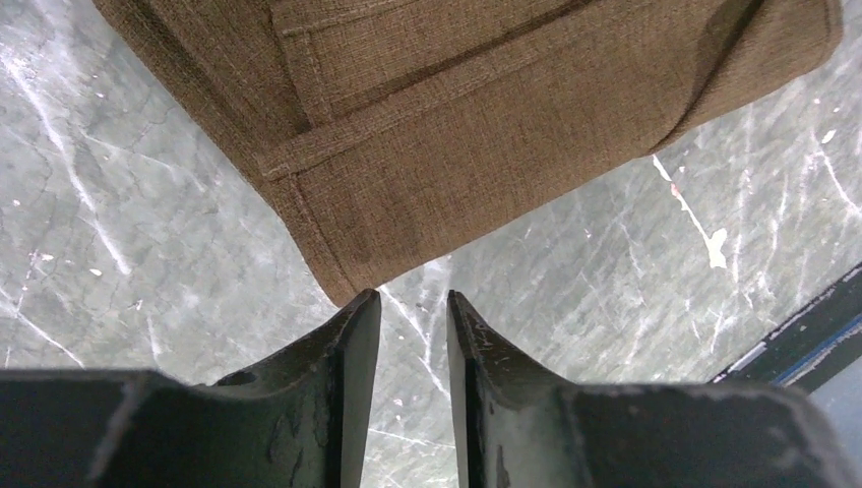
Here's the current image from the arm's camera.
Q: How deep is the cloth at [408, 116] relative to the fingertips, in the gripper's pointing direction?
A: 0.055 meters.
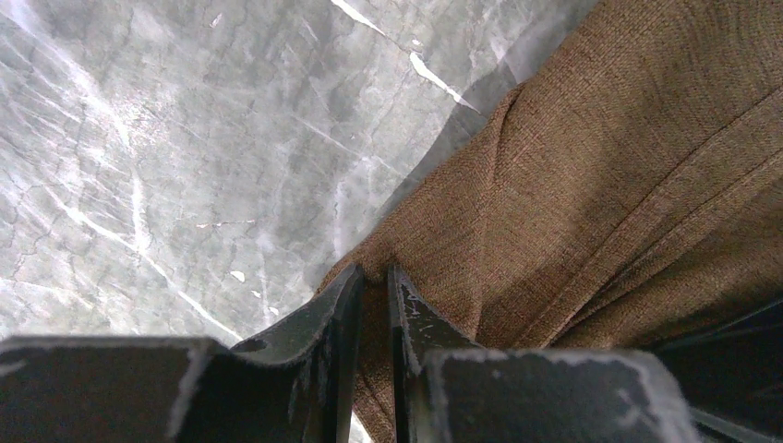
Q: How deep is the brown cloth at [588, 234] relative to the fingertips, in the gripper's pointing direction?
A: 0.007 meters.
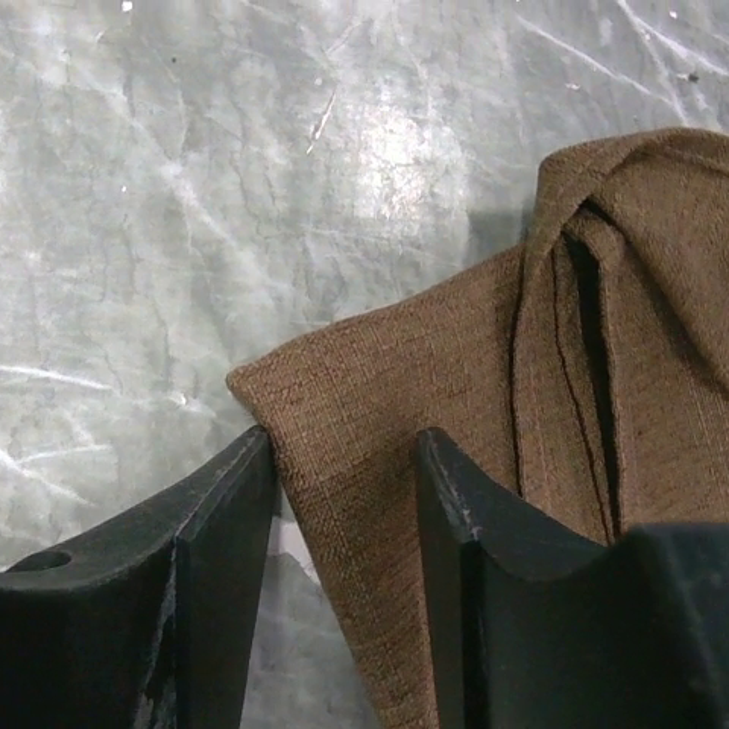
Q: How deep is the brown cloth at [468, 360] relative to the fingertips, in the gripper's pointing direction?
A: 0.025 meters.
